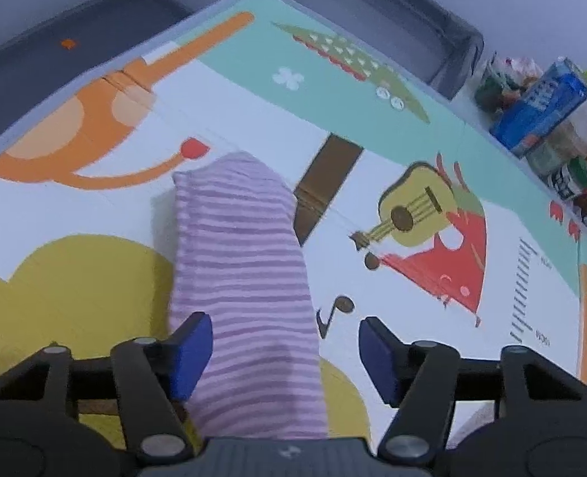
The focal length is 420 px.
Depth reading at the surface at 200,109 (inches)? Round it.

Estimated at 14 inches.

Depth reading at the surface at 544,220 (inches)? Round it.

Estimated at 19 inches.

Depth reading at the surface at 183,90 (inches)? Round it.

Estimated at 14 inches.

